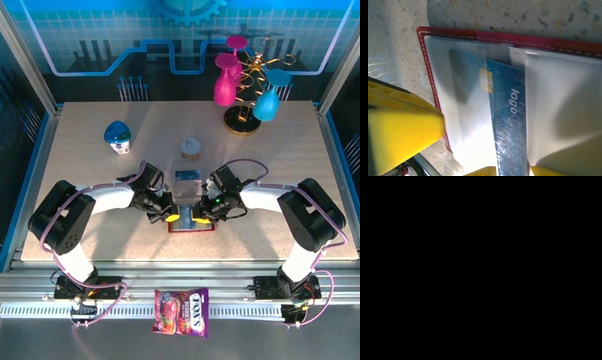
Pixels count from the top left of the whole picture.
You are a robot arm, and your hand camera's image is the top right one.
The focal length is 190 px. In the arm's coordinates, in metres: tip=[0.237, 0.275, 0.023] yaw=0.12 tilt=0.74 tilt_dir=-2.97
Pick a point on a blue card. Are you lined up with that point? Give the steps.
Blue card: at (509, 137)
Spot straight below the gripper: (521, 168)
Error right in the image: about -0.008 m
Error up in the image: about 0.015 m
Image right, in the arm's axes = (cos(yaw), sin(yaw)) = (cos(0.12), sin(0.12)) = (0.993, 0.120)
Image up, in the arm's axes = (-sin(yaw), cos(yaw)) = (-0.120, 0.993)
Move = error right * image right + error up * image up = -0.008 * (0.993, 0.120) + 0.015 * (-0.120, 0.993) = (-0.010, 0.014) m
Target = tip + move = (0.237, 0.275) + (-0.010, 0.014) = (0.227, 0.289) m
Length of the move = sqrt((-0.010)^2 + 0.014^2) = 0.017 m
Lined up (within 0.02 m)? 0.017 < 0.02, so yes
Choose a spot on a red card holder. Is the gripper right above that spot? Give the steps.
Red card holder: at (558, 44)
Spot straight below the gripper: (521, 168)
Error right in the image: about 0.010 m
Error up in the image: about 0.061 m
Image right, in the arm's axes = (cos(yaw), sin(yaw)) = (cos(0.12), sin(0.12)) = (0.993, 0.120)
Image up, in the arm's axes = (-sin(yaw), cos(yaw)) = (-0.120, 0.993)
Move = error right * image right + error up * image up = 0.010 * (0.993, 0.120) + 0.061 * (-0.120, 0.993) = (0.003, 0.062) m
Target = tip + move = (0.237, 0.275) + (0.003, 0.062) = (0.240, 0.337) m
Length of the move = sqrt(0.003^2 + 0.062^2) = 0.062 m
Lined up (within 0.02 m)? 0.062 >= 0.02, so no
